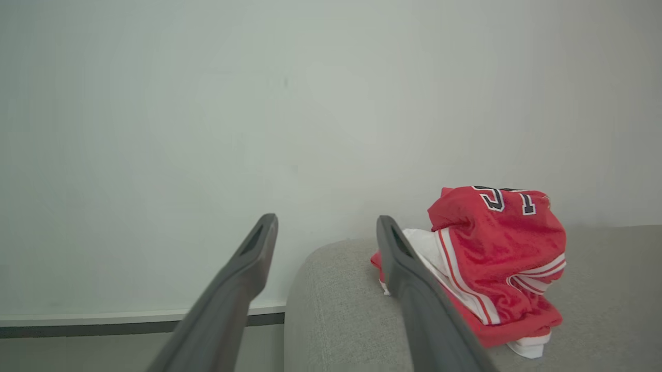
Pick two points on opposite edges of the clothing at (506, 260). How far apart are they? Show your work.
True size ≈ 17.3 cm
Opposite edges: (448, 187), (558, 324)
Size in the image = sqrt((558 - 448)^2 + (324 - 187)^2) = 176 px
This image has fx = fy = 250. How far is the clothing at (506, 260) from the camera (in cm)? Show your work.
Depth = focal length * true size / size in the image = 250 * 17.3 / 176 = 24.6 cm
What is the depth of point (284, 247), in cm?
59.4
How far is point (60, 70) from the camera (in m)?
0.380
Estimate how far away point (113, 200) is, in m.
0.480
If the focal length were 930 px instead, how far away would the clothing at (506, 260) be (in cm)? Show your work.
Depth = focal length * true size / size in the image = 930 * 17.3 / 176 = 91.4 cm
